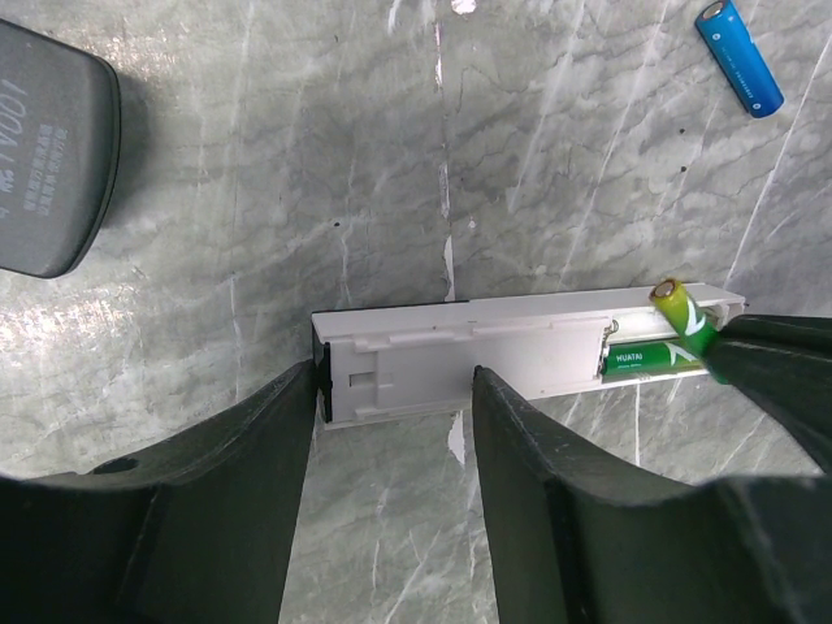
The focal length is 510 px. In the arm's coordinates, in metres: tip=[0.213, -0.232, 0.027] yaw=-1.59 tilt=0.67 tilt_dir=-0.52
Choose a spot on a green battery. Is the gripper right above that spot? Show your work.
Green battery: pixel (657, 356)
Where the gripper would land: (394, 375)
Offset right in the picture ≈ 0.092 m
Offset up in the picture ≈ -0.003 m
Picture right, in the arm's axes = (cos(yaw), sin(yaw)) = (cos(-1.59), sin(-1.59)) = (-0.019, -1.000)
Picture up, in the arm's axes = (-sin(yaw), cos(yaw)) = (1.000, -0.019)
Move = offset right * picture right + offset up * picture up = 0.092 * (-0.019, -1.000) + (-0.003) * (1.000, -0.019) = (-0.005, -0.092) m
New position = tip + move = (0.213, -0.232) + (-0.005, -0.092) = (0.208, -0.324) m
Distance to move = sqrt((-0.005)^2 + (-0.092)^2) = 0.092 m
Lined up (within 0.02 m)? 0.092 >= 0.02, so no
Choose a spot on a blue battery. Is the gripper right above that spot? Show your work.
Blue battery: pixel (720, 26)
Where the gripper would land: (394, 375)
Offset right in the picture ≈ 0.108 m
Offset up in the picture ≈ 0.101 m
Picture right, in the arm's axes = (cos(yaw), sin(yaw)) = (cos(-1.59), sin(-1.59)) = (-0.019, -1.000)
Picture up, in the arm's axes = (-sin(yaw), cos(yaw)) = (1.000, -0.019)
Move = offset right * picture right + offset up * picture up = 0.108 * (-0.019, -1.000) + 0.101 * (1.000, -0.019) = (0.099, -0.110) m
New position = tip + move = (0.213, -0.232) + (0.099, -0.110) = (0.312, -0.342) m
Distance to move = sqrt(0.099^2 + (-0.110)^2) = 0.148 m
Lined up (within 0.02 m)? 0.148 >= 0.02, so no
